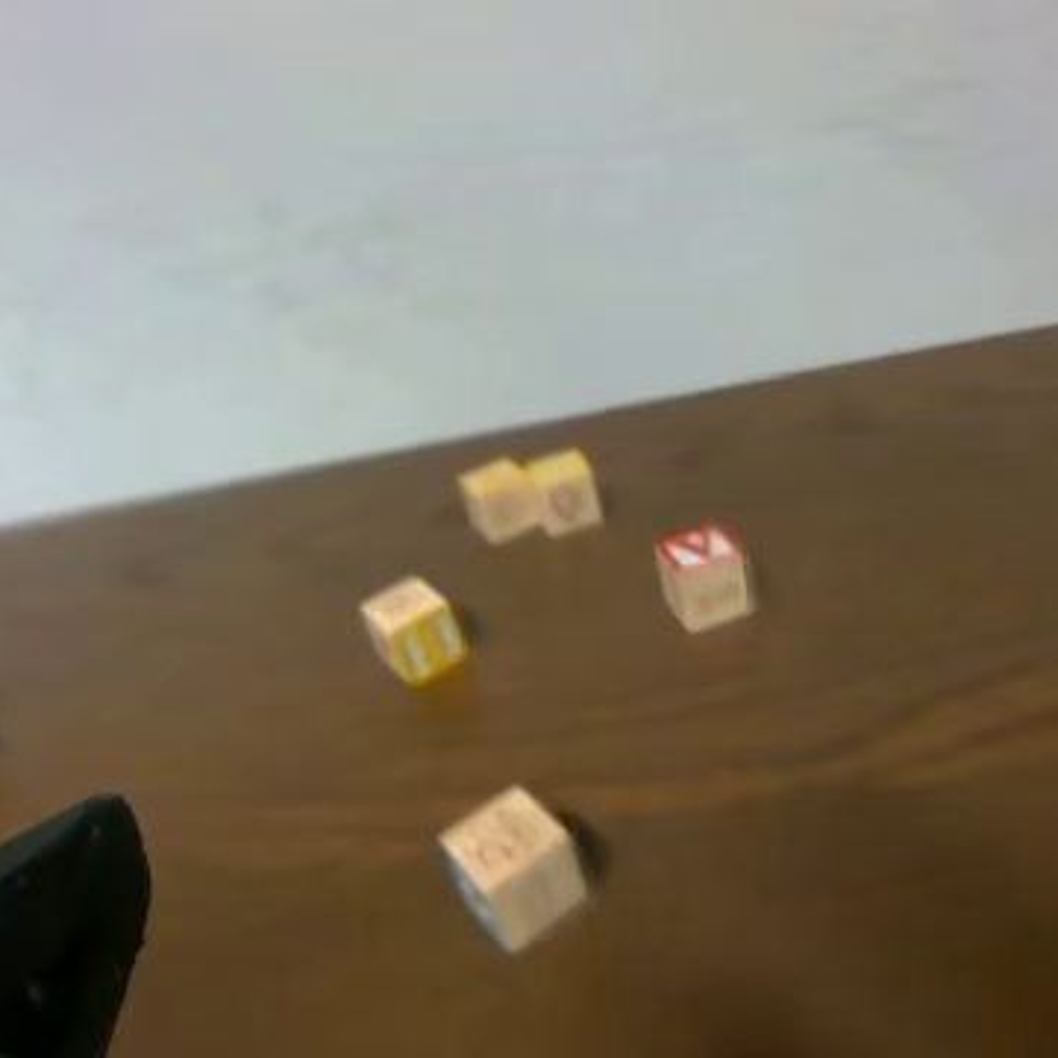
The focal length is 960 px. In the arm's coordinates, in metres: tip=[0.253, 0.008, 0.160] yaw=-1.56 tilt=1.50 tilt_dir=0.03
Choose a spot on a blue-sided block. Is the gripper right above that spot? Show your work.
Blue-sided block: pixel (512, 862)
Where the gripper would land: below the image
Error right in the image ≈ -0.061 m
Error up in the image ≈ 0.130 m
Image right, in the arm's axes = (cos(yaw), sin(yaw)) = (cos(-1.56), sin(-1.56)) = (0.011, -1.000)
Image up, in the arm's axes = (-sin(yaw), cos(yaw)) = (1.000, 0.011)
Move = error right × image right + error up × image up = -0.061 × (0.011, -1.000) + 0.130 × (1.000, 0.011) = (0.129, 0.062) m
Goal = tip + move = (0.253, 0.008) + (0.129, 0.062) = (0.382, 0.070) m
Distance to move = √(0.129² + 0.062²) = 0.143 m
Lined up (within 0.02 m)? 0.143 ≥ 0.02, so no
